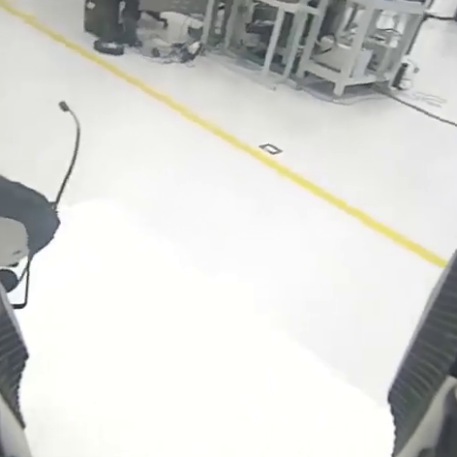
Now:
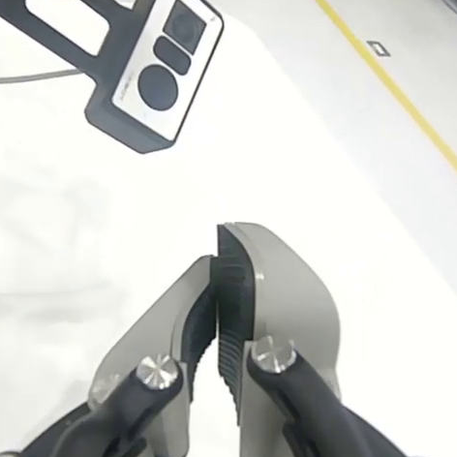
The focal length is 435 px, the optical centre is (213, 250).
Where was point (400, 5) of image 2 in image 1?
[278, 109]
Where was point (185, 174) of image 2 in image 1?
[73, 338]
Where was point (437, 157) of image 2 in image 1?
[351, 219]
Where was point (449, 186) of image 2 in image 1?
[370, 240]
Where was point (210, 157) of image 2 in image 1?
[92, 318]
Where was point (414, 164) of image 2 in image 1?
[333, 231]
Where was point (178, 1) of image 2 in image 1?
out of view
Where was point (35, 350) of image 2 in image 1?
out of view
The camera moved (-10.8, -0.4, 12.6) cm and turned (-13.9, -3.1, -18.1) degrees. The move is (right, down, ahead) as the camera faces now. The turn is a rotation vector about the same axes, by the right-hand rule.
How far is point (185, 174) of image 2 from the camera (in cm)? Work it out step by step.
In image 1: (73, 338)
Lens distortion: small
Without the rotation = (73, 338) rotated by (13.9, 3.1, 18.1) degrees = (96, 190)
Parallax in x = 96 - 185 = -89 px
Pixels from centre = 96 - 213 = -117 px
Depth = (focal length · move right - pixels from centre · move ahead) / parallax = (435 · (-10.8) - (-117) · 12.6) / (-89) = (-4698 - (-1474.2)) / (-89) = -3223.8 / (-89) = 36.2 cm
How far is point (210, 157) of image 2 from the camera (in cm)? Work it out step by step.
In image 1: (92, 318)
Lens distortion: small
Without the rotation = (92, 318) rotated by (13.9, 3.1, 18.1) degrees = (118, 177)
Parallax in x = 118 - 210 = -92 px
Pixels from centre = 118 - 213 = -95 px
Depth = (focal length · move right - pixels from centre · move ahead) / parallax = (435 · (-10.8) - (-95) · 12.6) / (-92) = (-4698 - (-1197)) / (-92) = -3501 / (-92) = 38.1 cm
